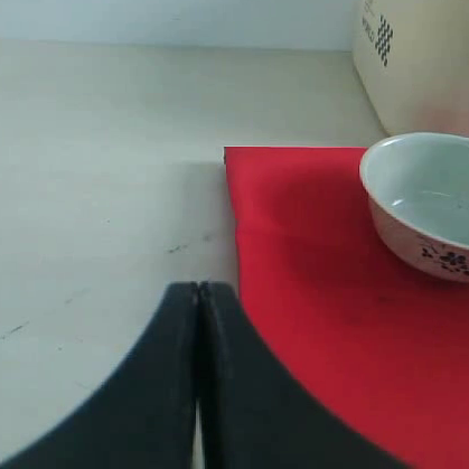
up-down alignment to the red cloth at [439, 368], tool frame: down 13.3 cm
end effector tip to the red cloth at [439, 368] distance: 23.7 cm
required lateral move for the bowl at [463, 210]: right
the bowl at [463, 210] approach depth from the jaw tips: 26.2 cm
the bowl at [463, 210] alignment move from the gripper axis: right 18.9 cm, down 9.1 cm
